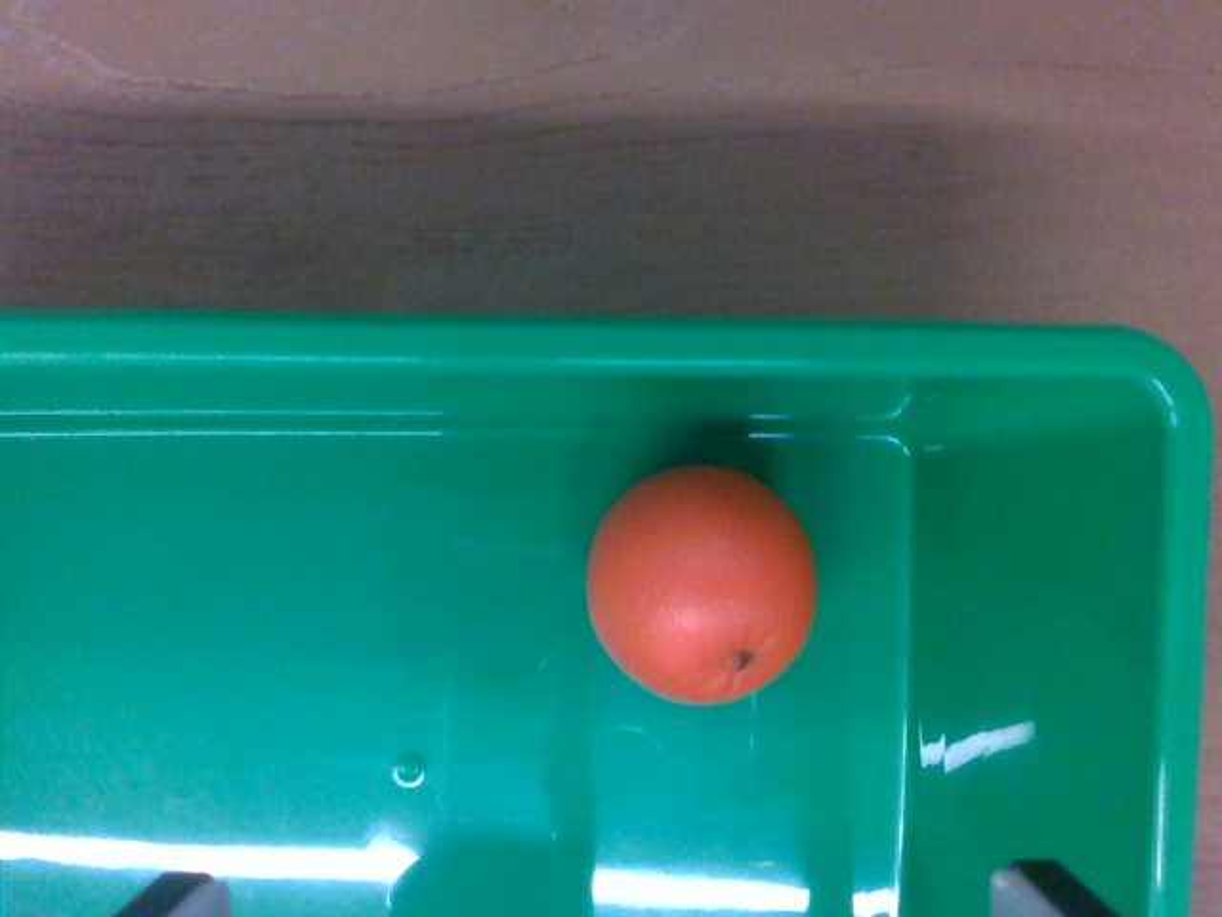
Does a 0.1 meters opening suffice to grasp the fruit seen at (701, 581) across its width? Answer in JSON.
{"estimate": true}
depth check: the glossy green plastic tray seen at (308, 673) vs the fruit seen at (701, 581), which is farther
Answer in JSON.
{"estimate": "glossy green plastic tray"}
